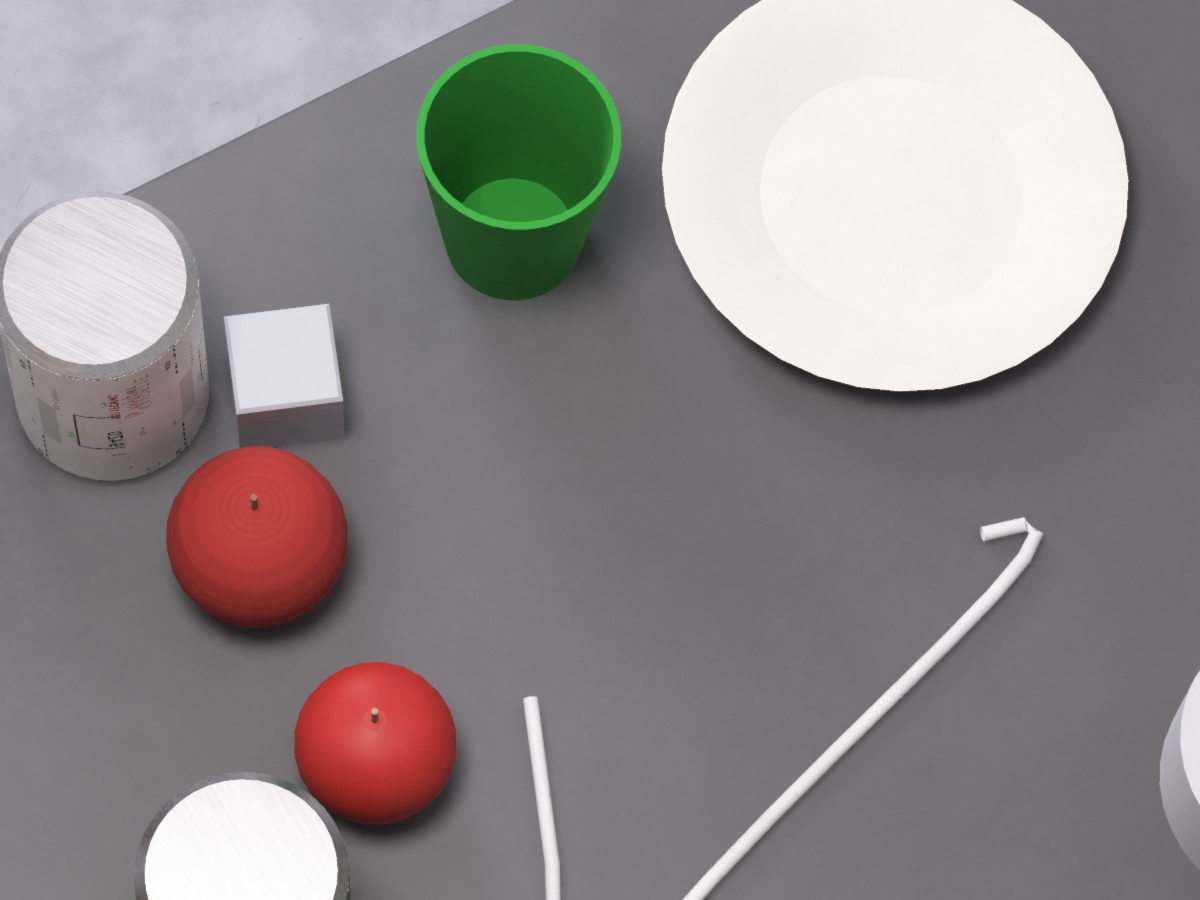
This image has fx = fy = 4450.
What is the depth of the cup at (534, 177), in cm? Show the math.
True size ≈ 7.4 cm
Edges: (417, 129), (599, 205)
Apparent size = √((599 − 417)² + (205 − 129)²) = 197 px
Depth = focal length × true size ÷ apparent size = 4450 × 7.4 ÷ 197 = 167.2 cm
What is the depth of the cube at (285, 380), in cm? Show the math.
True size ≈ 5.3 cm
Edges: (276, 310), (293, 443)
Apparent size = √((293 − 276)² + (443 − 310)²) = 134 px
Depth = focal length × true size ÷ apparent size = 4450 × 5.3 ÷ 134 = 176.0 cm
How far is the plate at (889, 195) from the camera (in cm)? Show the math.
True size ≈ 18.0 cm
Edges: (665, 195), (1126, 195)
Apparent size = 1126 − 665 = 461 px
Depth = focal length × true size ÷ apparent size = 4450 × 18.0 ÷ 461 = 173.8 cm
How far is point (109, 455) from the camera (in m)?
1.67
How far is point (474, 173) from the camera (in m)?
1.73
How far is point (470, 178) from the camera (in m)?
1.73
